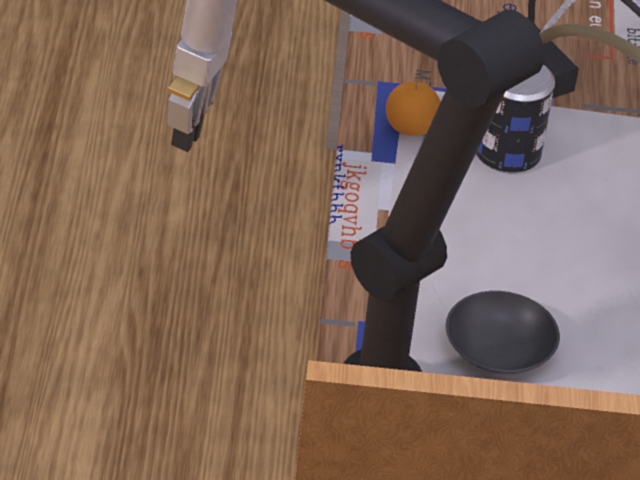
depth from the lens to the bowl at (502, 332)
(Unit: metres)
2.50 meters
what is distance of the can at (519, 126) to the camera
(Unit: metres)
2.63 meters
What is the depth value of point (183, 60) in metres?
2.38 meters
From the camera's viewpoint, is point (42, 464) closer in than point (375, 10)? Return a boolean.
False
